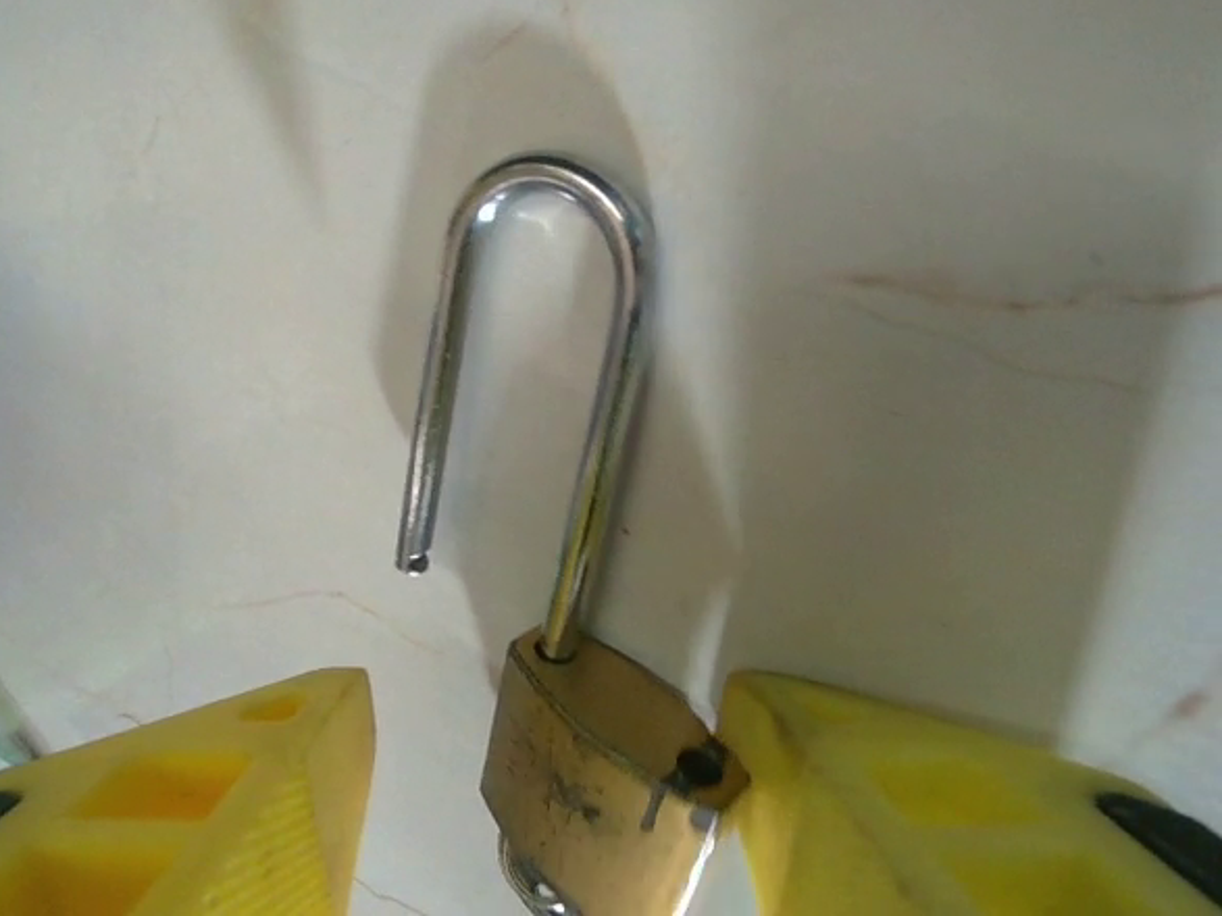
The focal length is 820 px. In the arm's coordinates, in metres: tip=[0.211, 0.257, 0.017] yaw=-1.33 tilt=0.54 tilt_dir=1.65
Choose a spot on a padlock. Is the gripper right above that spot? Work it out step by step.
Padlock: pixel (588, 750)
Where the gripper would land: (563, 708)
Gap right in the image ≈ 0.006 m
Gap up in the image ≈ 0.002 m
Image right, in the arm's axes = (cos(yaw), sin(yaw)) = (cos(-1.33), sin(-1.33)) = (0.238, -0.971)
Image up, in the arm's axes = (-sin(yaw), cos(yaw)) = (0.971, 0.238)
Move = gap right * image right + gap up * image up = 0.006 * (0.238, -0.971) + 0.002 * (0.971, 0.238) = (0.003, -0.005) m
New position = tip + move = (0.211, 0.257) + (0.003, -0.005) = (0.214, 0.252) m
Length of the move = sqrt(0.003^2 + (-0.005)^2) = 0.006 m
Lined up (within 0.02 m)? 0.006 < 0.02, so yes
